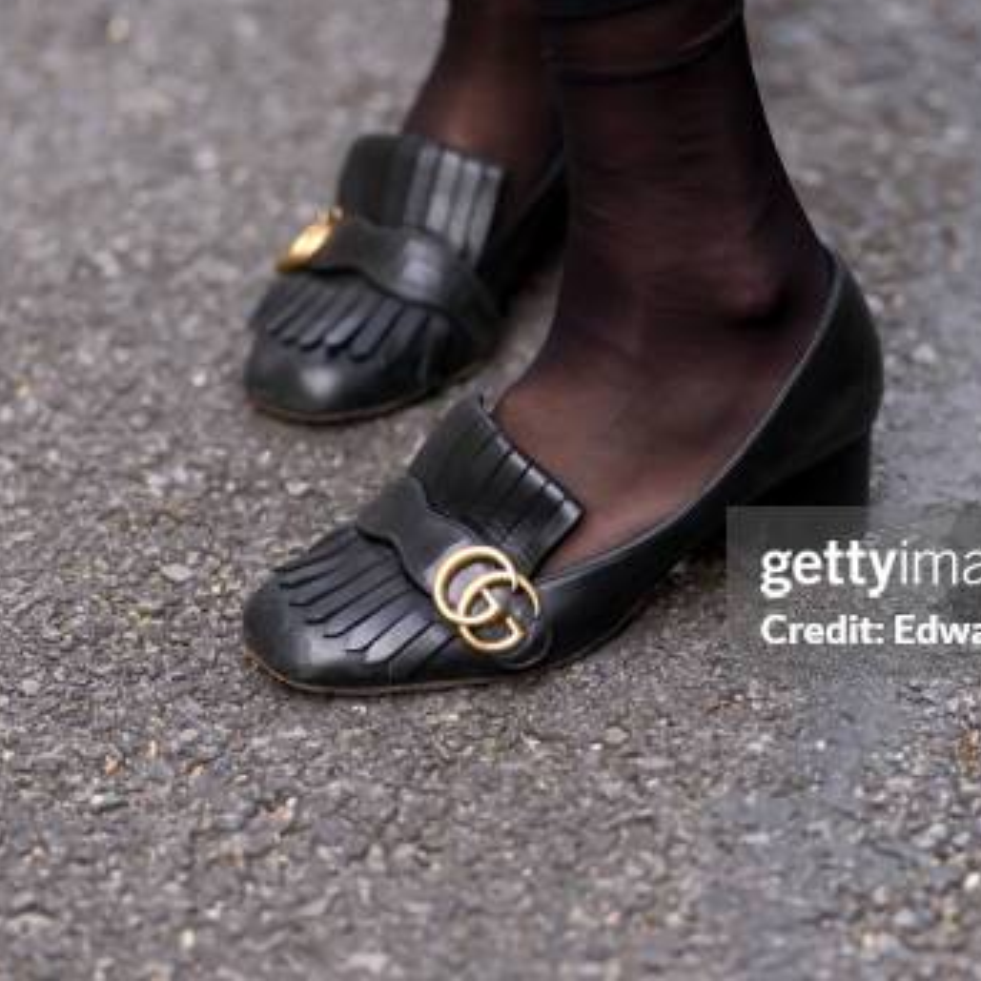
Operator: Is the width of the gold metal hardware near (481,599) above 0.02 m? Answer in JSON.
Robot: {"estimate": true}
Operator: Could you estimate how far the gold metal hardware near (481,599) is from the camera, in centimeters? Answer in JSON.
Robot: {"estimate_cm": 132.3}
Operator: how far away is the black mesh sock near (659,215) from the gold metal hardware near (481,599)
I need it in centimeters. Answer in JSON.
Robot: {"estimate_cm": 15.9}
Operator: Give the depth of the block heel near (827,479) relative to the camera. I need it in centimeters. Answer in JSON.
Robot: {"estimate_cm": 138.4}
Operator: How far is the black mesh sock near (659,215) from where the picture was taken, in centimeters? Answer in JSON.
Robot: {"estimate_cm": 130.9}
